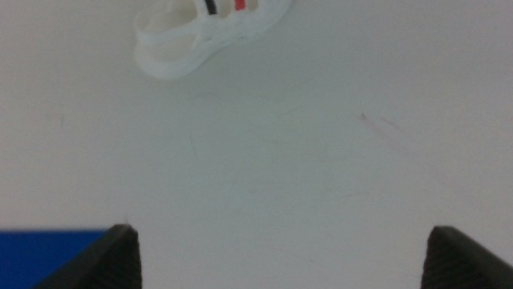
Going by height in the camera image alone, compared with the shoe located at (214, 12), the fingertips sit lower.
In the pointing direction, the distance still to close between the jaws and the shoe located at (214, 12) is 9.4 inches.
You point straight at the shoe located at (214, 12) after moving 1.4 inches left and 1.1 inches up.
